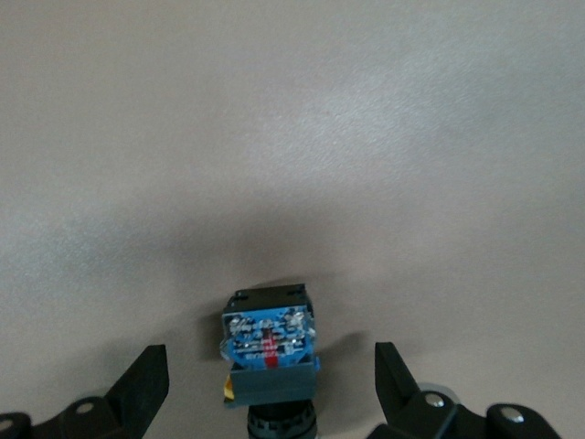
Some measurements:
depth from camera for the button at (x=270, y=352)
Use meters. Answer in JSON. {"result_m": 0.134}
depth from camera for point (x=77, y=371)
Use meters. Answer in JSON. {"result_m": 0.163}
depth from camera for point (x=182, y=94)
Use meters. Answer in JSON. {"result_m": 0.148}
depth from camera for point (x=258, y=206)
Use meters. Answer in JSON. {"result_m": 0.154}
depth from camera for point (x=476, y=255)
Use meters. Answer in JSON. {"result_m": 0.156}
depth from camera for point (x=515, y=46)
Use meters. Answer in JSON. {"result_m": 0.145}
